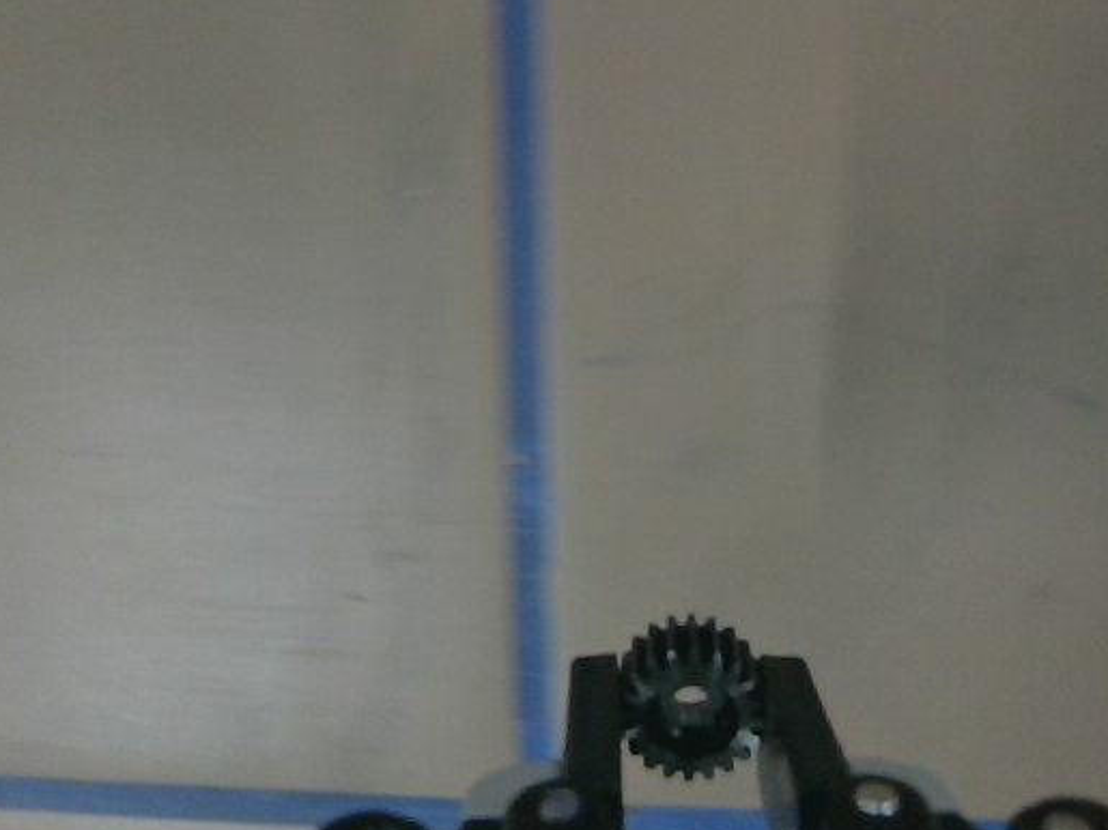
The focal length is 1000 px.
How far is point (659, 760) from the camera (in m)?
0.15
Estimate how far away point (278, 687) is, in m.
0.25
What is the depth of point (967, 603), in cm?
24.5
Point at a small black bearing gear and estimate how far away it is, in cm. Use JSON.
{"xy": [691, 706], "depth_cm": 14.9}
